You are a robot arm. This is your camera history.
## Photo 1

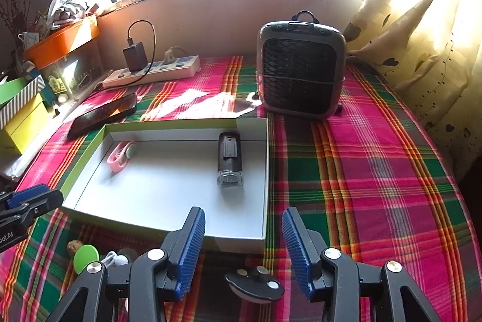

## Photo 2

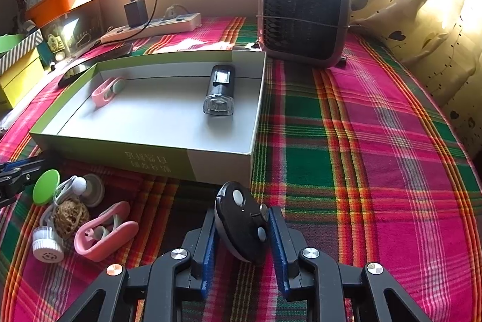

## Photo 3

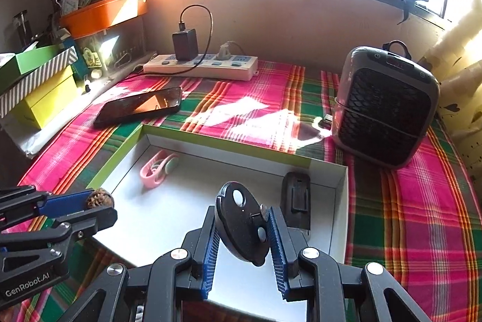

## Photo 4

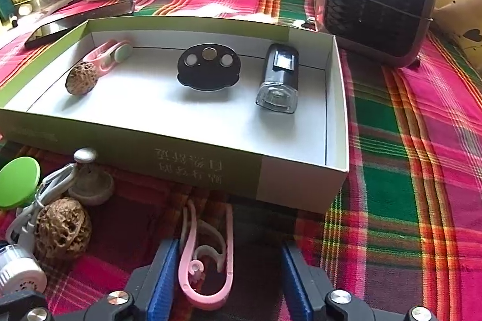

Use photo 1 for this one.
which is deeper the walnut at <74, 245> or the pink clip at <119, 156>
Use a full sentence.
Of the pair the walnut at <74, 245> and the pink clip at <119, 156>, the one farther out is the pink clip.
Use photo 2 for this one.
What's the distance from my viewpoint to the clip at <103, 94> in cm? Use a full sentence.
The picture puts the clip at <103, 94> at a depth of 21.3 centimetres.
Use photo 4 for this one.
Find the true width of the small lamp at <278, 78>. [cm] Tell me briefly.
In reality, the small lamp at <278, 78> is 2.2 centimetres wide.
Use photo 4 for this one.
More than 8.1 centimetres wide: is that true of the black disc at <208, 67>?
no
